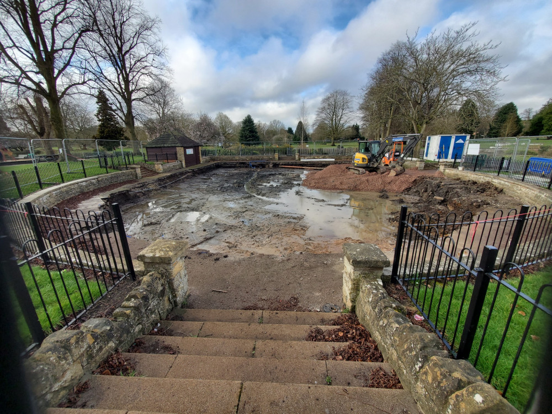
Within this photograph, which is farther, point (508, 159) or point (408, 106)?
point (408, 106)

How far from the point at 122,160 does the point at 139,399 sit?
21.3m

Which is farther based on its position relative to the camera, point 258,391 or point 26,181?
point 26,181

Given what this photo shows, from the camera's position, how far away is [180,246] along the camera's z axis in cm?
341

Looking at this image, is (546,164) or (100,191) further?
(100,191)

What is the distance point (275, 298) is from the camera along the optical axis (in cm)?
404

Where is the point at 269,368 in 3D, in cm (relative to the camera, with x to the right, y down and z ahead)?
(-6, 149, 208)

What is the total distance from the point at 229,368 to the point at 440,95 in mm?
26307

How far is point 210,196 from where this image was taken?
42.9 feet

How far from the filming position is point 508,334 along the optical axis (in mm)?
2471

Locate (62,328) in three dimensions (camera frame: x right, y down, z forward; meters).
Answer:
(-2.57, 1.45, 2.71)

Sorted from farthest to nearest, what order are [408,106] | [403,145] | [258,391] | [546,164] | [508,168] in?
[408,106]
[403,145]
[508,168]
[546,164]
[258,391]

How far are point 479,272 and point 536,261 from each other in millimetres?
3654

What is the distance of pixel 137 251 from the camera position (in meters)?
6.25

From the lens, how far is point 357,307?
3.08 m

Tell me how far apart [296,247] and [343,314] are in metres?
3.27

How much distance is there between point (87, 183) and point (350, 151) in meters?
28.1

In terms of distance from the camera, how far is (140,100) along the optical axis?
974 inches

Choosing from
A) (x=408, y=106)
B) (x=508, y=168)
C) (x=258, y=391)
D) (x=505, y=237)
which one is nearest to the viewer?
(x=258, y=391)

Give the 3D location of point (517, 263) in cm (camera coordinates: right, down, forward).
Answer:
(462, 107, 433)

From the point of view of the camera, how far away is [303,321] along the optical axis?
3.25 meters

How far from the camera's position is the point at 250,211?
995 cm

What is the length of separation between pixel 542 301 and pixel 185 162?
24.6m
